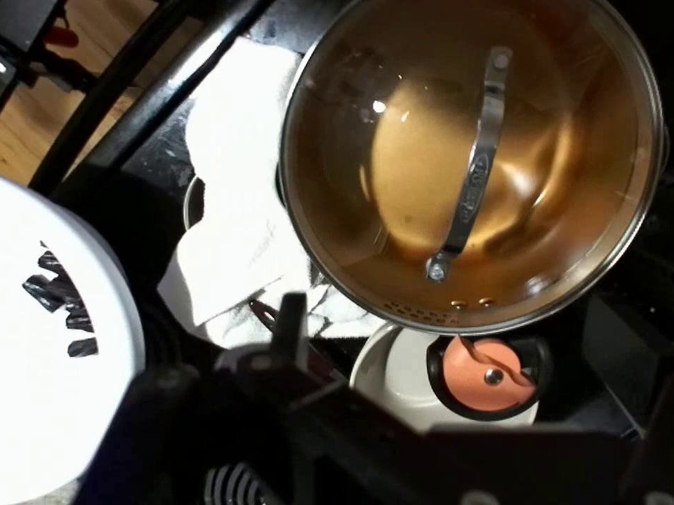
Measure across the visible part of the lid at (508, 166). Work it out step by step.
True span ~ 22.0 cm
Edges: (283, 166), (658, 166)
Span in pixels = 658 - 283 = 375 px
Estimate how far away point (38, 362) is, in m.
0.492
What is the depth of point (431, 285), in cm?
41.1
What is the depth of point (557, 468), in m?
0.087
